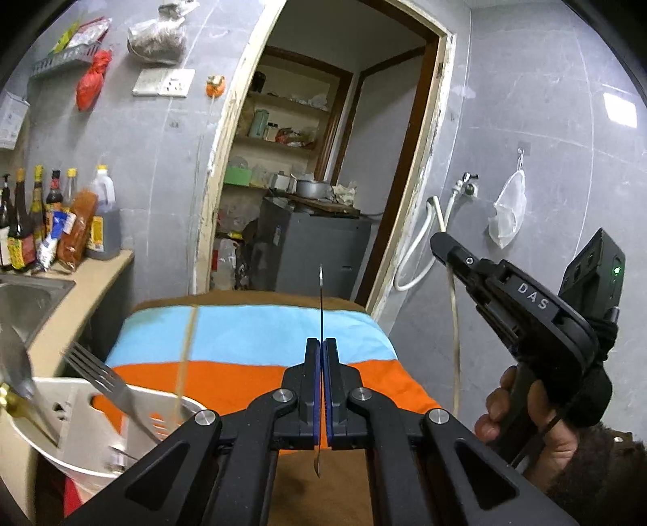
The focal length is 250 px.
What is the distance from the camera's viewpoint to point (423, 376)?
92.3cm

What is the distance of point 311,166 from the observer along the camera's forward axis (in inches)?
77.70

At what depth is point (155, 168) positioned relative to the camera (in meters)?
0.525

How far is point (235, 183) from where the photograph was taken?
1658 millimetres

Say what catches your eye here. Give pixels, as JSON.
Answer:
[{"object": "edge-on knife", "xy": [320, 300]}]

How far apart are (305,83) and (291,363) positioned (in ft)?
7.295

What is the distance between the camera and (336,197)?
1538 millimetres

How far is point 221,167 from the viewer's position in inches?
24.40

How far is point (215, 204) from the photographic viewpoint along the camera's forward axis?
2.171 ft

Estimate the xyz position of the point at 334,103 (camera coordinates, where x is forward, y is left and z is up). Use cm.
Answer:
(167.6, -12.0, 146.9)

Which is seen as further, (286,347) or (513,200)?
(513,200)

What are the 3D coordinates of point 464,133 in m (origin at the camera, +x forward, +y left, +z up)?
(0.762, -0.593, 0.610)

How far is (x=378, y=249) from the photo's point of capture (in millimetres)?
1052

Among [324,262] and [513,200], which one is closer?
[513,200]

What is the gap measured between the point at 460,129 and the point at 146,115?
3.703 ft

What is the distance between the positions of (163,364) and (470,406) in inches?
36.31

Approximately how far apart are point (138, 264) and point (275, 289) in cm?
73.2
